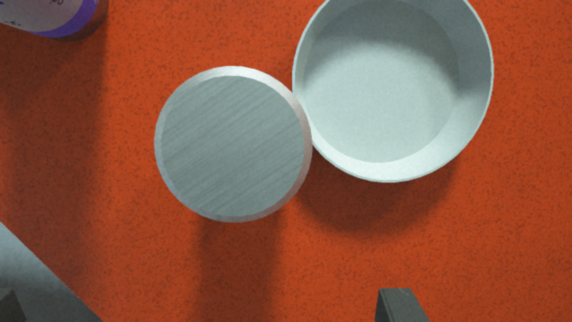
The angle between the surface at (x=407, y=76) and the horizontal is 0 degrees.
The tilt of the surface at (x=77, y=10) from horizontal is 90 degrees.
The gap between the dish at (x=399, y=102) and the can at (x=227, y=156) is 0.4 centimetres.
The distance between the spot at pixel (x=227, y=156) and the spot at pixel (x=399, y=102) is 16.8 centimetres.
